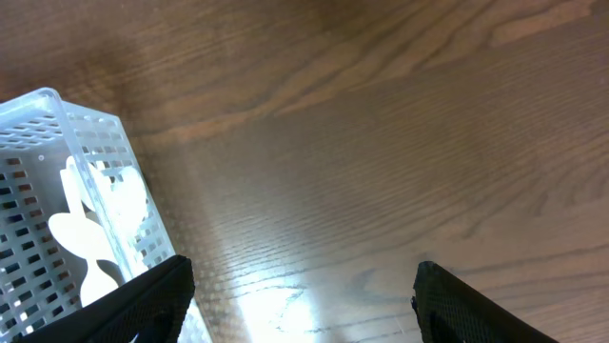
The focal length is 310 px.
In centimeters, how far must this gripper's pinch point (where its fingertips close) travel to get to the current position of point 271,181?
22.3

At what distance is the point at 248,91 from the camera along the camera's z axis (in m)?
0.306

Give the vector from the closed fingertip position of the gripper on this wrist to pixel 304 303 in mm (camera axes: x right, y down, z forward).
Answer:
(4, 106, 231)

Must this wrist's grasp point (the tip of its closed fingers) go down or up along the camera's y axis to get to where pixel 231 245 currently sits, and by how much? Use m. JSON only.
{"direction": "down", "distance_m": 0.043}

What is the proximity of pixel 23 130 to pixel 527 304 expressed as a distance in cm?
50.9

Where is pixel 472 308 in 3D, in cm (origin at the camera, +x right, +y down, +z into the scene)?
(3.9, 3.1, 6.9)

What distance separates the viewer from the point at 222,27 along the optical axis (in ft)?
0.985

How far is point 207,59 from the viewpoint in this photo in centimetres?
30.3

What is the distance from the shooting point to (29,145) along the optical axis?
0.971 ft

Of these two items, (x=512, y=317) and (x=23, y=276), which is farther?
(x=23, y=276)

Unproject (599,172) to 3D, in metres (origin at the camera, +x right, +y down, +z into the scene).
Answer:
(0.302, 0.003, 0.310)

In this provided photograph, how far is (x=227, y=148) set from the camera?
311mm

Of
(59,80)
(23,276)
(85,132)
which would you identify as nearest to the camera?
(85,132)

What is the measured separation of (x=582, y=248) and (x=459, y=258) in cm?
12.8

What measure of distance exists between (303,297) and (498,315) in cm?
28.4

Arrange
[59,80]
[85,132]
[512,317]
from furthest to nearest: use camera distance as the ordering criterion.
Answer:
[59,80]
[85,132]
[512,317]

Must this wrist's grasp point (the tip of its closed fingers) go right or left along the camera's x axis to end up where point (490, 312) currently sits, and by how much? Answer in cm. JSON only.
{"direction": "right", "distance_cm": 4.1}

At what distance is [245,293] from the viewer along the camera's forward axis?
0.325 meters

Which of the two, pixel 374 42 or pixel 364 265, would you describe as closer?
pixel 374 42

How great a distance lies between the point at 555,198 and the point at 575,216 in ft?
0.094

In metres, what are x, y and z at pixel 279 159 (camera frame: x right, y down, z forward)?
(-0.023, -0.011, 0.312)

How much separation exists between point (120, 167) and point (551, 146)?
16.38 inches

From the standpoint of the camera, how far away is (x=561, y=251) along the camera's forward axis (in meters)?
0.318

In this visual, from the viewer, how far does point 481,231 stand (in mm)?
317

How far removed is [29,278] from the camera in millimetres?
278

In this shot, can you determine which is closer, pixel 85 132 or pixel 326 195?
pixel 85 132

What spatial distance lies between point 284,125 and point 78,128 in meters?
0.172
